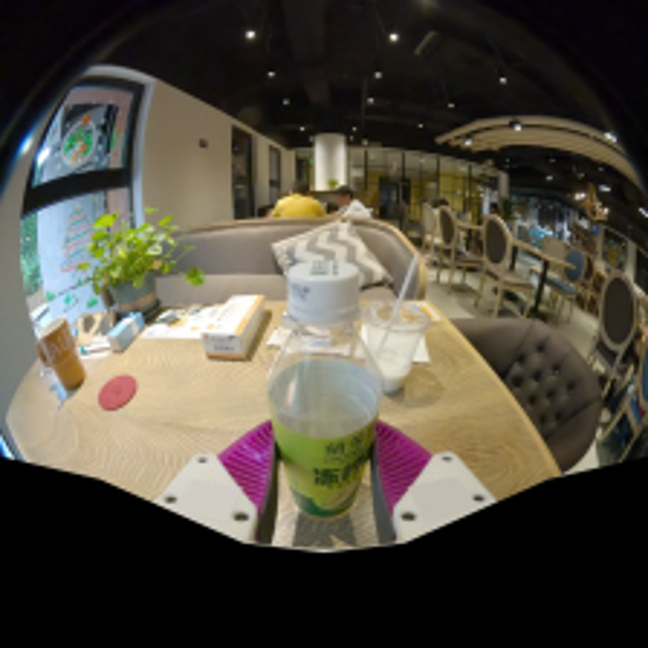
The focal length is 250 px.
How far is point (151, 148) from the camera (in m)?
1.23
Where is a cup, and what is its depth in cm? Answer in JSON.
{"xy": [391, 345], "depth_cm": 29.7}
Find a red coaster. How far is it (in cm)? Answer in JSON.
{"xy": [120, 389], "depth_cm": 30.7}
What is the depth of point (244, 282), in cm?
131.8
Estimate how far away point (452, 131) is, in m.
3.51
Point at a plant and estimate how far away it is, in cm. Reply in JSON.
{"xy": [125, 256], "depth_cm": 42.2}
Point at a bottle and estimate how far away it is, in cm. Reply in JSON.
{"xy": [325, 389], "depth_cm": 9.1}
